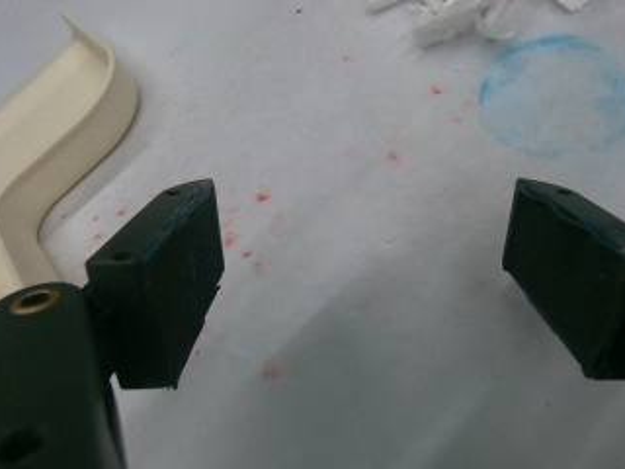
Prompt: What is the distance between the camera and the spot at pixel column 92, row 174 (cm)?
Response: About 18 cm from the camera.

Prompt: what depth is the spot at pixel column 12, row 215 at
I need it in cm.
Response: I'd say 16 cm.

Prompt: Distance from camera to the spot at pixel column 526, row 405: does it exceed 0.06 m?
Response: Yes.

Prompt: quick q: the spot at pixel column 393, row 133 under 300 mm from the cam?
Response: Yes.

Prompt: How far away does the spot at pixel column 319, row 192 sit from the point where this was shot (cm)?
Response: Roughly 14 cm.

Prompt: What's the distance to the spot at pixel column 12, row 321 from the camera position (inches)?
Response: Estimated at 3 in.

